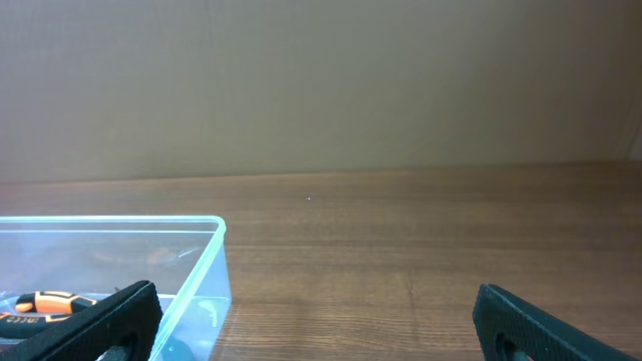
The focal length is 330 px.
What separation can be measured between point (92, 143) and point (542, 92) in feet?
2.811

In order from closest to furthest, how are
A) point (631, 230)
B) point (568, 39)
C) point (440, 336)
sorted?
point (440, 336) < point (631, 230) < point (568, 39)

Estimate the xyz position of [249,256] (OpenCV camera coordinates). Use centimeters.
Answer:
(-8.8, 9.9, 41.8)

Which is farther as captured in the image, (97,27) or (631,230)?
(97,27)

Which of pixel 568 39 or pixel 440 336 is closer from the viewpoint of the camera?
pixel 440 336

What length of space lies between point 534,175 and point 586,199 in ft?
0.296

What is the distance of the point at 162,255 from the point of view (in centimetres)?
33.5

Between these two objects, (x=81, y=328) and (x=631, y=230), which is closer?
(x=81, y=328)

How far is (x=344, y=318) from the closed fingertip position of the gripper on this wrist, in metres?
0.249

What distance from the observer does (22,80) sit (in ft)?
1.993

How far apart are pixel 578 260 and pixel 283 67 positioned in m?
0.502

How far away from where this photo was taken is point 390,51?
54.7 centimetres

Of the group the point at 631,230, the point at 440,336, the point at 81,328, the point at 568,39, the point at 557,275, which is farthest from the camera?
the point at 568,39

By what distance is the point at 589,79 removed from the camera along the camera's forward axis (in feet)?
1.802

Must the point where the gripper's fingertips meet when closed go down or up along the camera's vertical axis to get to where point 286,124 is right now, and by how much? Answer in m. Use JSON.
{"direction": "up", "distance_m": 0.137}

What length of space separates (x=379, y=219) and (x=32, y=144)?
71.6 cm

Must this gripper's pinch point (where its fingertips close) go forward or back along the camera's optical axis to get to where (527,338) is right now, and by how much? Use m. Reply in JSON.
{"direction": "back", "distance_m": 0.023}

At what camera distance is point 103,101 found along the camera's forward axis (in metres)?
0.615

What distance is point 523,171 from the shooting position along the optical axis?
58.3cm

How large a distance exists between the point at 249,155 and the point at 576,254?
0.532 m

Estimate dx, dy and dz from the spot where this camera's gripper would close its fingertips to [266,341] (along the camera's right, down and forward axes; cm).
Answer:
(-4.8, 11.6, 20.7)

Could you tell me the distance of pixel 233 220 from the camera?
1.644 ft

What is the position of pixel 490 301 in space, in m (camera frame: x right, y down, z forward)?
(0.047, 0.033, 0.088)

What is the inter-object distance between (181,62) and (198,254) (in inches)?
15.55

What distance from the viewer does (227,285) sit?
32.9 cm

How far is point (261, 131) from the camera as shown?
623 mm

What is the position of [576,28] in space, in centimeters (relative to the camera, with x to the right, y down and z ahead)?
(41.5, -24.2, 51.8)
